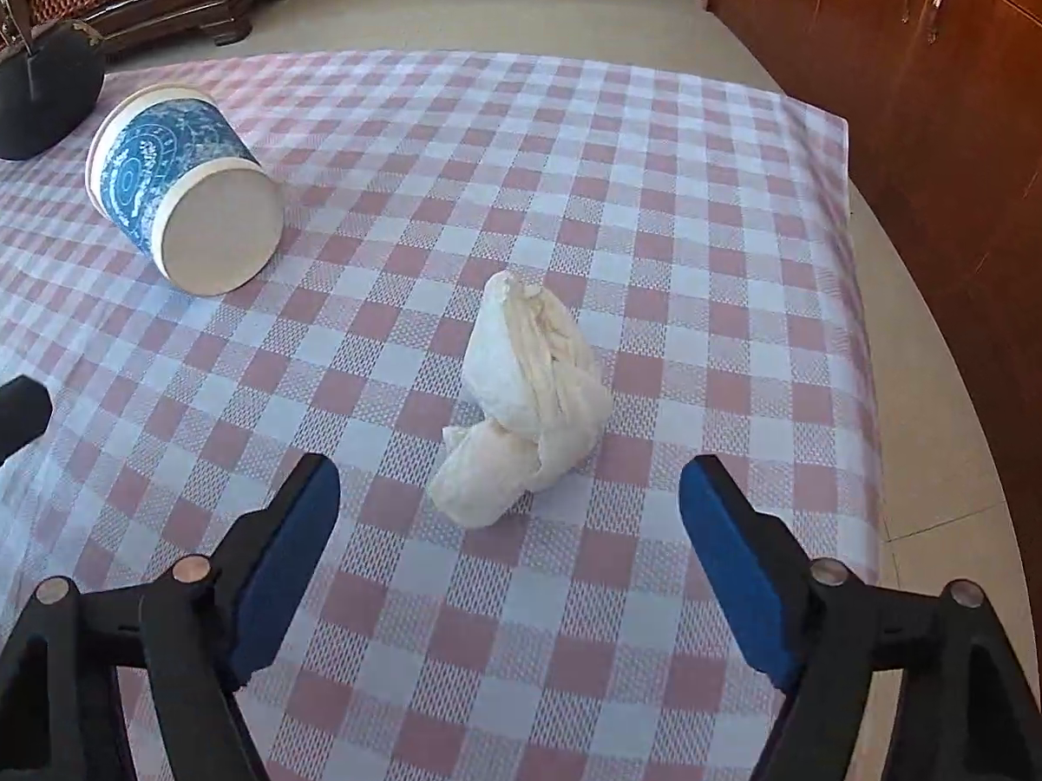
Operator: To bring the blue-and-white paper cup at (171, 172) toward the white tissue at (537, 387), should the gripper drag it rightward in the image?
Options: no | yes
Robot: yes
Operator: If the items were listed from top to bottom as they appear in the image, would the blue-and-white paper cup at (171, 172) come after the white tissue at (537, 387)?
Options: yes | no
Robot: no
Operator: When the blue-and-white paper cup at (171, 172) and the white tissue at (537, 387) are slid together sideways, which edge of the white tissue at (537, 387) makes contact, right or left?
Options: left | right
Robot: left
